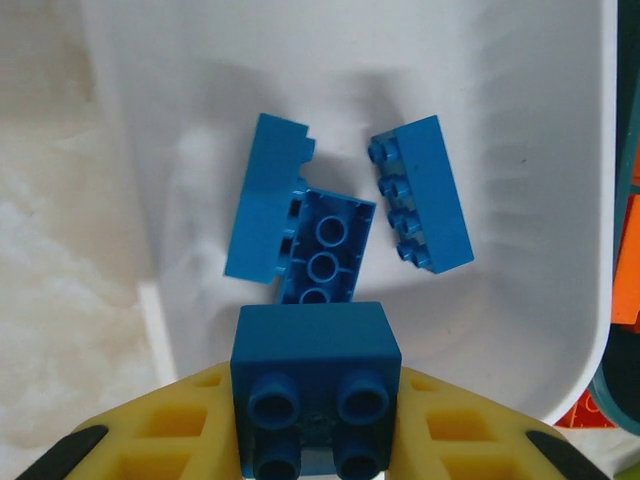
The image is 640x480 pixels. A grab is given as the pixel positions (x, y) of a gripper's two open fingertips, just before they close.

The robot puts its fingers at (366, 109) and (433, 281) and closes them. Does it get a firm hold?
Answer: Yes

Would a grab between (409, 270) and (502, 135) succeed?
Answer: No

